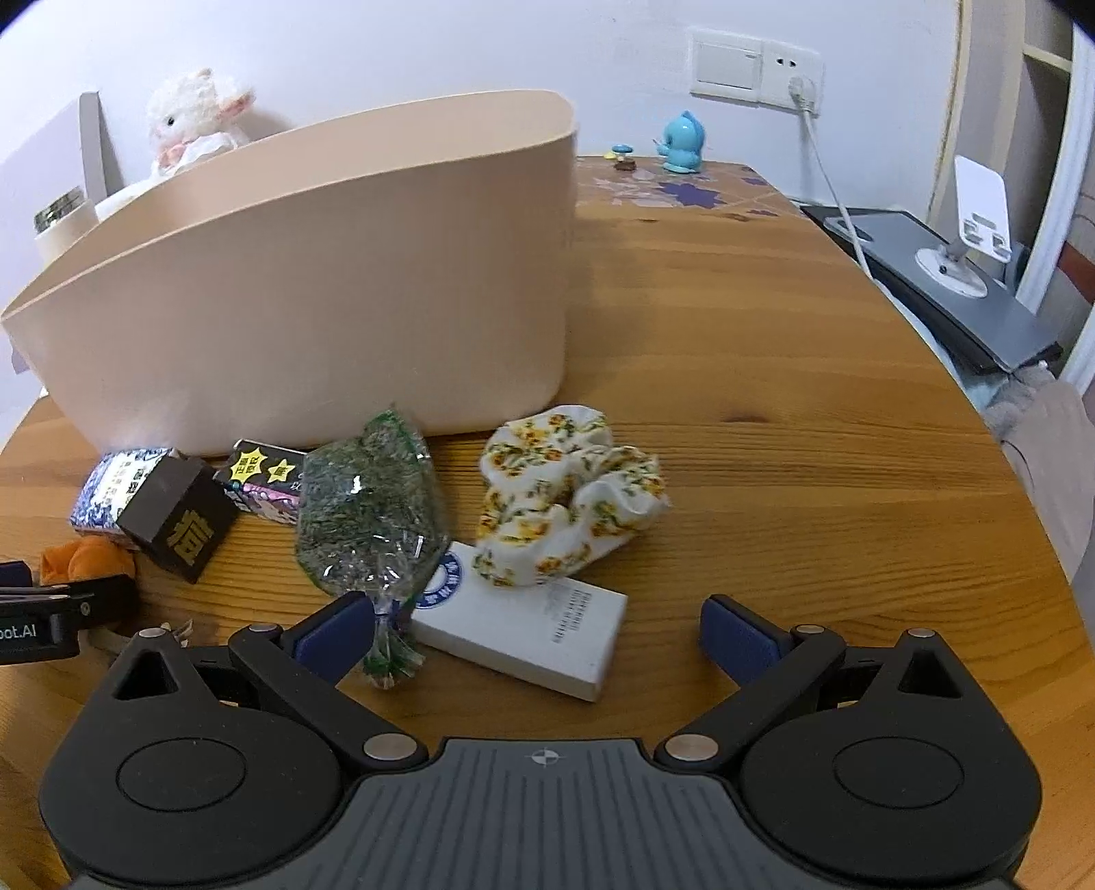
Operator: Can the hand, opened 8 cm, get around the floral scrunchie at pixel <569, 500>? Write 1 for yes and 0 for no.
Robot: 1
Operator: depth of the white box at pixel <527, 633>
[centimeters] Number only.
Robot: 14.1
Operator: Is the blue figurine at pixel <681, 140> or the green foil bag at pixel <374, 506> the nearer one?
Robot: green foil bag
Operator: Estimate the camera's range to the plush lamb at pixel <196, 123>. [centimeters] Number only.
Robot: 35.1
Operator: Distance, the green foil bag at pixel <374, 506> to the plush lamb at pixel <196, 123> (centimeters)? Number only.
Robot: 55.2
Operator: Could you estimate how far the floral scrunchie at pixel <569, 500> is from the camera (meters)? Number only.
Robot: 0.156
